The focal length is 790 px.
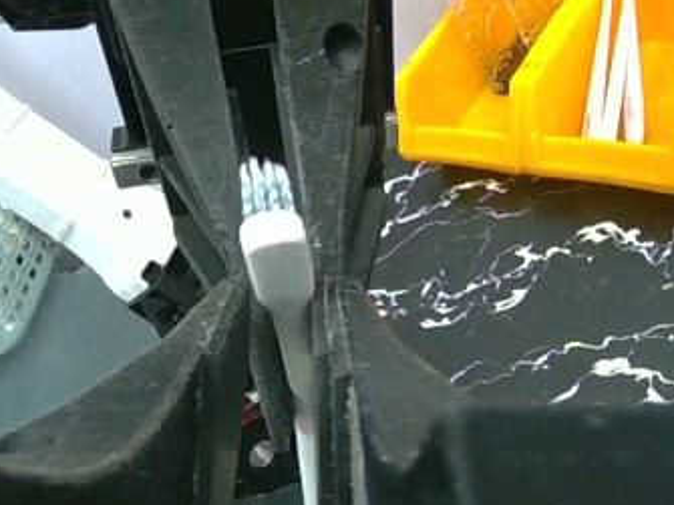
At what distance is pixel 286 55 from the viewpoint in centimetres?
16.1

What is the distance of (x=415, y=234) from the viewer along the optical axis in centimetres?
62.7

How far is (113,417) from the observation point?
0.08m

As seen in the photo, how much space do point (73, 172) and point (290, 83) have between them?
36.2cm

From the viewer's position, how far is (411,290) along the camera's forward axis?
591 millimetres

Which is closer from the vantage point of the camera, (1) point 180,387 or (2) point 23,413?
(1) point 180,387

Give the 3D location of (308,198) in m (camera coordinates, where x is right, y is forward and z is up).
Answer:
(-0.006, 0.165, 0.011)

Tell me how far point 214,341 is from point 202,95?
0.07 metres

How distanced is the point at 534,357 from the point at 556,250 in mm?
84

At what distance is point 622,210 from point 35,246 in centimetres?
63.8

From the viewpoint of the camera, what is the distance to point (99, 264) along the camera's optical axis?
0.50 m

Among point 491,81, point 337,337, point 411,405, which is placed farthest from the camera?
point 491,81

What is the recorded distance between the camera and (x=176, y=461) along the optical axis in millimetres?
67

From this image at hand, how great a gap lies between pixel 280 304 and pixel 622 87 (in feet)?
1.62

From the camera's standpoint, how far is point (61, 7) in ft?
0.94

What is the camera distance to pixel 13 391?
776 millimetres

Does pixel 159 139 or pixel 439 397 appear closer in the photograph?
pixel 439 397

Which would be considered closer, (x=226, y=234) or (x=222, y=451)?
(x=222, y=451)

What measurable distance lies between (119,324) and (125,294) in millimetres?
266

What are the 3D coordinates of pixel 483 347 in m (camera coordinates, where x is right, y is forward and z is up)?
(0.096, 0.525, -0.061)

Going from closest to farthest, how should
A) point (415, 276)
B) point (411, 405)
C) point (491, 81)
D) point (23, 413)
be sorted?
point (411, 405) < point (415, 276) < point (491, 81) < point (23, 413)

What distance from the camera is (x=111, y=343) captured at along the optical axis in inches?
29.34

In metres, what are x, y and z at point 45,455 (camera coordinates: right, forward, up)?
(-0.014, 0.040, -0.010)
